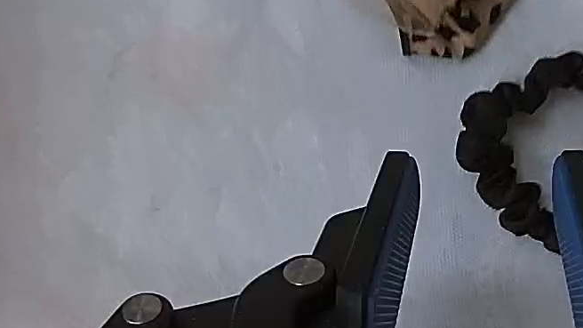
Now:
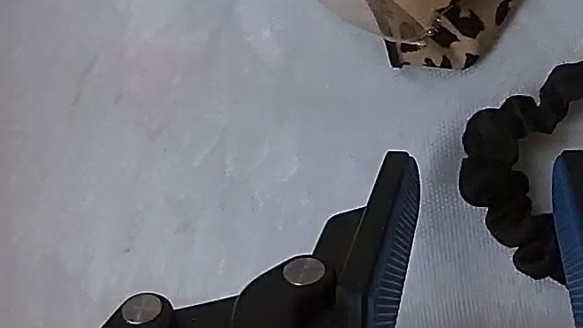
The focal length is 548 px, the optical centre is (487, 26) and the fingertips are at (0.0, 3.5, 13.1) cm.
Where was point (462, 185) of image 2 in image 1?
[459, 153]
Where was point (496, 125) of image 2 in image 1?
[488, 105]
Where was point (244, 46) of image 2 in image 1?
[273, 35]
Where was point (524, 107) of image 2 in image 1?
[512, 91]
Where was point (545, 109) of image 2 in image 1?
[528, 95]
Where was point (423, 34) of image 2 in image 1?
[431, 27]
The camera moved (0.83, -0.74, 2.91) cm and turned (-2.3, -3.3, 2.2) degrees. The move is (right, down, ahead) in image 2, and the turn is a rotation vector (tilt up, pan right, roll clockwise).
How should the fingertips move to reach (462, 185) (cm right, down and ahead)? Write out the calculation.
Match in image 1: (459, 153)
Lens distortion: small
With the camera's turn undone = (459, 153) rotated by (2.3, 3.3, -2.2) degrees = (495, 130)
Disparity in y = 130 - 185 = -55 px
Pixels from centre = 130 - 26 = 104 px
Depth = (focal length · move down - pixels from centre · move ahead) / disparity = (548 · (-0.74) - 104 · 2.91) / (-55) = (-405.52 - 302.64) / (-55) = -708.16 / (-55) = 12.9 cm
Right of the camera ≈ -0.6 cm
Down from the camera ≈ 3.9 cm
From the fingertips = (right, down, depth) - fingertips = (-0.6, 3.9, 12.9) - (0.0, 3.5, 13.1) = (-0.6, 0.4, -0.2) cm
Between the fingers? yes
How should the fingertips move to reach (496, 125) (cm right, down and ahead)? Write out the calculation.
Match in image 1: (488, 105)
Lens distortion: small
With the camera's turn undone = (488, 105) rotated by (2.3, 3.3, -2.2) degrees = (522, 82)
Disparity in y = 82 - 125 = -43 px
Pixels from centre = 82 - 26 = 56 px
Depth = (focal length · move down - pixels from centre · move ahead) / disparity = (548 · (-0.74) - 56 · 2.91) / (-43) = (-405.52 - 162.96) / (-43) = -568.48 / (-43) = 13.2 cm
Right of the camera = (x - centre x) · depth / focal length = (496 - 487) · 13.2 / 548 = 0.2 cm
Down from the camera = (y - centre y) · depth / focal length = (125 - 26) · 13.2 / 548 = 2.4 cm
From the fingertips = (right, down, depth) - fingertips = (0.2, 2.4, 13.2) - (0.0, 3.5, 13.1) = (0.2, -1.1, 0.1) cm
Between the fingers? yes
